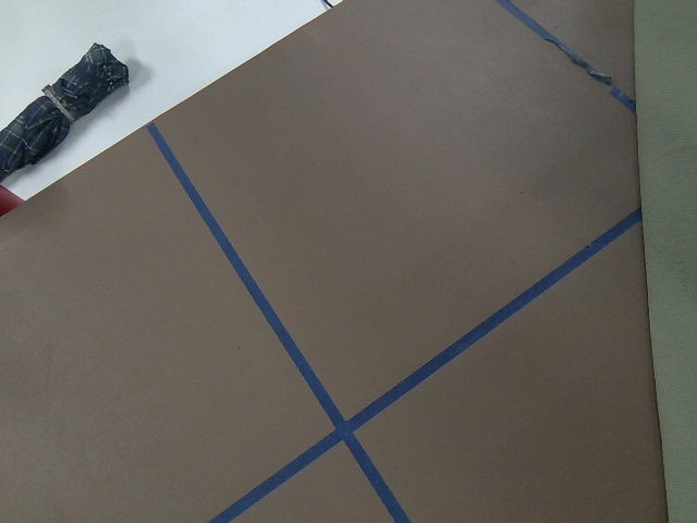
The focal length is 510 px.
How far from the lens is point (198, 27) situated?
730 millimetres

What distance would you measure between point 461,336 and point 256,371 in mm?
181

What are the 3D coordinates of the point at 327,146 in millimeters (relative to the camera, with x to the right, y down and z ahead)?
(-23, -122, 523)

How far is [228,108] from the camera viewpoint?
1.833 ft

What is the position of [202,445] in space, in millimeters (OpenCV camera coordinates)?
(-125, 154, 430)

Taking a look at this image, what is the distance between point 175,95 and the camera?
0.689 m

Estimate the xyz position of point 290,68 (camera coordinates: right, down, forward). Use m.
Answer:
(-0.066, -0.220, 0.568)

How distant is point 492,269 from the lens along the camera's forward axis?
45.1 centimetres

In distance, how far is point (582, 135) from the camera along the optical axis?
0.487 meters

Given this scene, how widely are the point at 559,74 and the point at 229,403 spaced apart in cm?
45.4

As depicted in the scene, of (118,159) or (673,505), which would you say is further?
(118,159)

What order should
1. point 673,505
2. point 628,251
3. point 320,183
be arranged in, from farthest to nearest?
point 320,183, point 628,251, point 673,505

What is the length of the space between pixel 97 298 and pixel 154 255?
0.067m

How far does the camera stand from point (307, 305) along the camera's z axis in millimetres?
463

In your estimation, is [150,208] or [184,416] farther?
[150,208]

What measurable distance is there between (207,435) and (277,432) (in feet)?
0.201

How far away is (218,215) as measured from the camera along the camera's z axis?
0.511 m

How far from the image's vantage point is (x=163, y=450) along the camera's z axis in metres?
0.433

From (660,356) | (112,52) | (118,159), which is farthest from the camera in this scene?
(112,52)

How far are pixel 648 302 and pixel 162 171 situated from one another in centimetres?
48.1

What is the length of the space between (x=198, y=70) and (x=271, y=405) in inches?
19.39

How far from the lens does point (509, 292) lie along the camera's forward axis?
0.442m

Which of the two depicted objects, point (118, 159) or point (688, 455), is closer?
point (688, 455)
